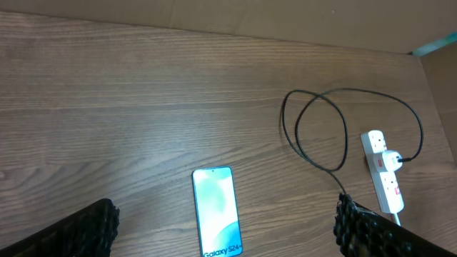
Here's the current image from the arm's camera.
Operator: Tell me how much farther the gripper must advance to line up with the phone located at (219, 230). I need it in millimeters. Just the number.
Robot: 218
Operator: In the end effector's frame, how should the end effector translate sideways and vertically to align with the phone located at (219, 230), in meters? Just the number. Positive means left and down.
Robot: (0.017, 0.271)
